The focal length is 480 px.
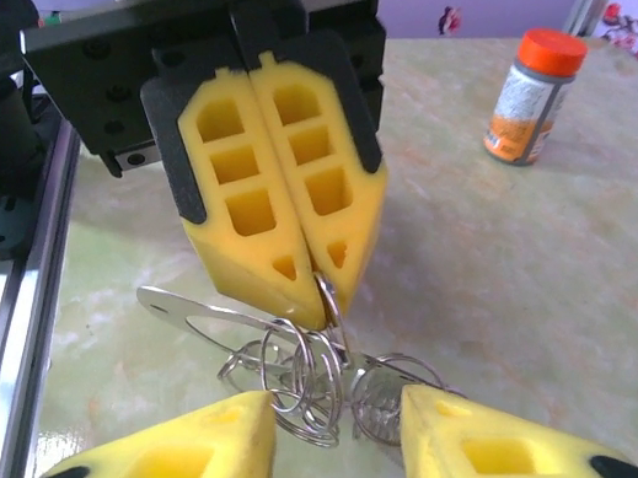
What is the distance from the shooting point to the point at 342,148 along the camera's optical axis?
0.117 meters

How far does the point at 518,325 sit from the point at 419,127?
0.234m

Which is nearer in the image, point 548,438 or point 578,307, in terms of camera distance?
point 548,438

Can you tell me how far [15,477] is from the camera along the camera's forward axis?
229mm

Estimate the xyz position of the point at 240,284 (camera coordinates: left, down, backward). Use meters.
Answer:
(0.019, 0.011, -0.116)

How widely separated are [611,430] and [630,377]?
0.139ft

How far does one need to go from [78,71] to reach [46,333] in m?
0.208

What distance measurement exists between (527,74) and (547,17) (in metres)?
0.474

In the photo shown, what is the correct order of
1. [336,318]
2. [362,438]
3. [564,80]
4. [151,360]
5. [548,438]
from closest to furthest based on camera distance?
[548,438] → [336,318] → [362,438] → [151,360] → [564,80]

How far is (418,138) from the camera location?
1.499 ft

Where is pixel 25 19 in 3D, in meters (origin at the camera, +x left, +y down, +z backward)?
(0.184, -0.138, -0.296)

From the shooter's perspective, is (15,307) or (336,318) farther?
(15,307)

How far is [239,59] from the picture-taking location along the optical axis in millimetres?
123

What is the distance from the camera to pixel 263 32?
0.400ft

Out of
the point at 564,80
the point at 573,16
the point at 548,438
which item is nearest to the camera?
the point at 548,438

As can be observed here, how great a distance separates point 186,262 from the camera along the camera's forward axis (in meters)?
0.324

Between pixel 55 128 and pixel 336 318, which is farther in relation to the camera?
pixel 55 128

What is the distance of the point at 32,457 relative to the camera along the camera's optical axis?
0.233 metres

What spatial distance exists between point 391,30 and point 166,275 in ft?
1.832

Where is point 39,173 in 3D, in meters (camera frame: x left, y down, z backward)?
(0.210, -0.049, -0.361)

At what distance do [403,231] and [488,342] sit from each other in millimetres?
104

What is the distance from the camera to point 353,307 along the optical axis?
1.017ft

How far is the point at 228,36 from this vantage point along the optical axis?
13.0cm
